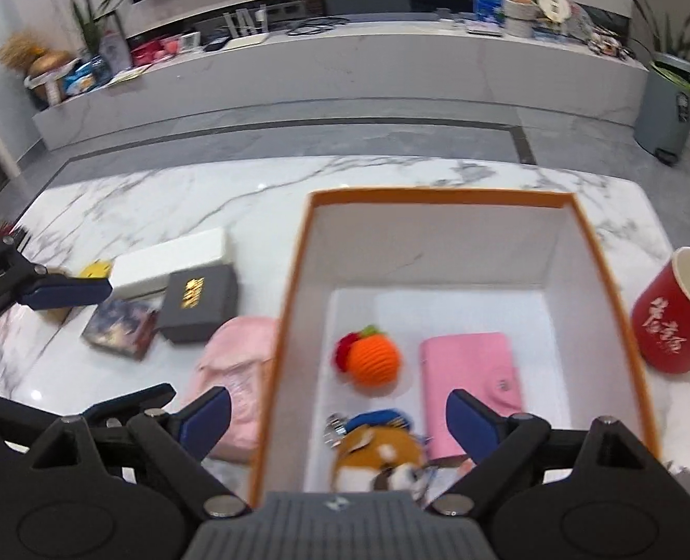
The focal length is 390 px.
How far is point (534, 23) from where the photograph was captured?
4.134ft

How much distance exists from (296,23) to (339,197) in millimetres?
1745

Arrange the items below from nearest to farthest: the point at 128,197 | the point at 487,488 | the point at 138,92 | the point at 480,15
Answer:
the point at 487,488 < the point at 128,197 < the point at 480,15 < the point at 138,92

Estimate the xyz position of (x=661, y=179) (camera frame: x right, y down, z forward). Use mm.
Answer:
(1227, -413, 1108)

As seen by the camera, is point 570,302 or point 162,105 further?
point 162,105

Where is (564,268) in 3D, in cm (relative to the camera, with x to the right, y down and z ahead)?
(18.7, -1.2, 29.6)

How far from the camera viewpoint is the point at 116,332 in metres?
0.365

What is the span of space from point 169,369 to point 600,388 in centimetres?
38.0

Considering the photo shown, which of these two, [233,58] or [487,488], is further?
[233,58]

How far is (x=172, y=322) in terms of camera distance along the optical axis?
35.1 cm

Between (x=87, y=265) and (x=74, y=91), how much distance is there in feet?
6.859

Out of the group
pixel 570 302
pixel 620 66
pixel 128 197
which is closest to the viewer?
pixel 570 302

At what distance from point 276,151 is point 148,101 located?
3.166 ft

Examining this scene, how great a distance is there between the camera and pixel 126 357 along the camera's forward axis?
37.0cm

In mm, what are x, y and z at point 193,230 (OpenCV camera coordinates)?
(-202, -68, 492)

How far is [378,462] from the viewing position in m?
0.221

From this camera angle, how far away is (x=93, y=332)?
368 millimetres

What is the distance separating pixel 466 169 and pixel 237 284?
337mm

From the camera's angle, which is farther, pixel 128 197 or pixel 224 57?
pixel 224 57

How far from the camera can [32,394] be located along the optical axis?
35.0 centimetres

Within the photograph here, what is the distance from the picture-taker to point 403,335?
34.9 centimetres

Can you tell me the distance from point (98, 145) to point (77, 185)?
1.573 metres

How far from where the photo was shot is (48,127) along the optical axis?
6.194 ft
